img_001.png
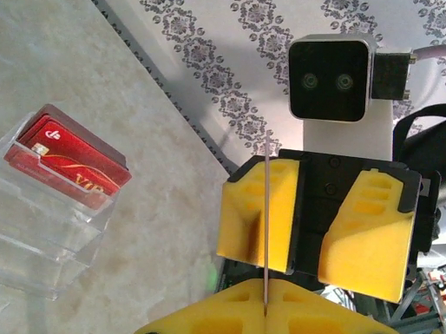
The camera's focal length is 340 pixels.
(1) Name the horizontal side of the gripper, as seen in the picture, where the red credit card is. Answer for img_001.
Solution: Left
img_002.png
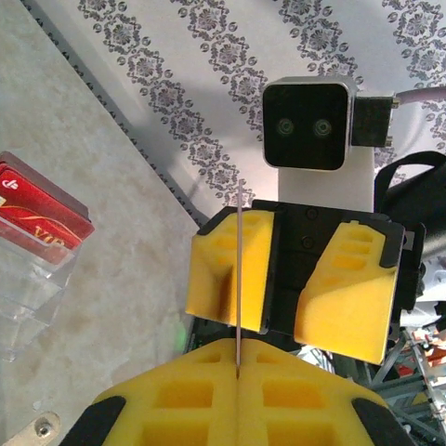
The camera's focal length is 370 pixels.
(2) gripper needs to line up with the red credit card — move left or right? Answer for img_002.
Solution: Left
